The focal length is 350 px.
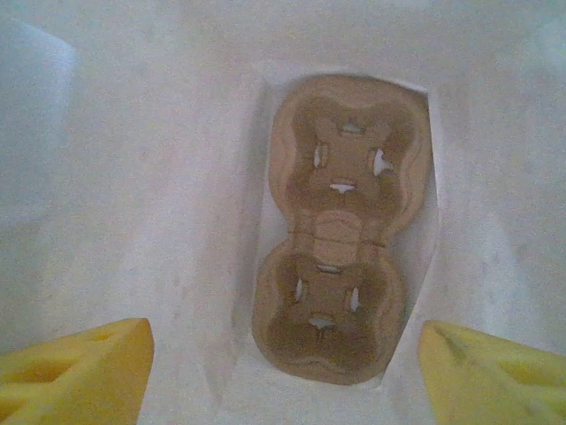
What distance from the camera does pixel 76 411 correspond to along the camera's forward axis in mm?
62

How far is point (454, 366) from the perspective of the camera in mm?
76

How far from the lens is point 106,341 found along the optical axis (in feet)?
0.252

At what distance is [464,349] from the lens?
0.074 meters

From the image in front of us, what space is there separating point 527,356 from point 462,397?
0.016 meters

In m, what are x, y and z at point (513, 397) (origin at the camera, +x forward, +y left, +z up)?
(0.058, -0.039, -0.031)

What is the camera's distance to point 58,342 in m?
0.077

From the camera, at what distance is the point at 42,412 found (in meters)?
0.054

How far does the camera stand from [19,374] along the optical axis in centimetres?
6.7

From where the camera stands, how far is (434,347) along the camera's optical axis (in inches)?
3.36

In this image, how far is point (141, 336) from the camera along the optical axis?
8.9 centimetres

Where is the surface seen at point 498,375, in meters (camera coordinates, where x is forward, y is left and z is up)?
(0.064, -0.040, -0.030)

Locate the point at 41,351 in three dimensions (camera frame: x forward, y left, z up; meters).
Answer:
(0.072, 0.051, -0.029)
